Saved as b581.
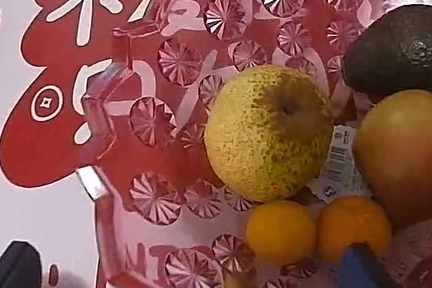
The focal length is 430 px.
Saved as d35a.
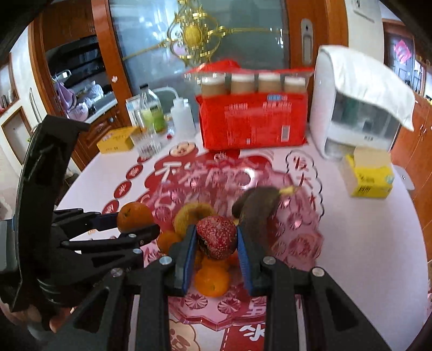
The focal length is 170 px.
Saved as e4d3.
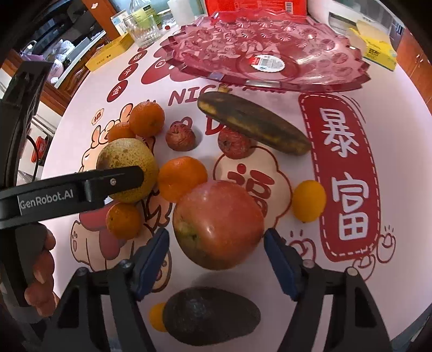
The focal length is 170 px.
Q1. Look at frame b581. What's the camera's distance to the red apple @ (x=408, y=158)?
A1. 7.2 inches

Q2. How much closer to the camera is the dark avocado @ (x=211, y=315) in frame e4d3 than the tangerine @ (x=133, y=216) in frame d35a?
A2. 2.8 inches

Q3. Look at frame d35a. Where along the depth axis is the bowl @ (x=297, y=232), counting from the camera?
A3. 8.5 inches

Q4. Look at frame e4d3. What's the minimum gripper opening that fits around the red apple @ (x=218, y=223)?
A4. 2.4 inches

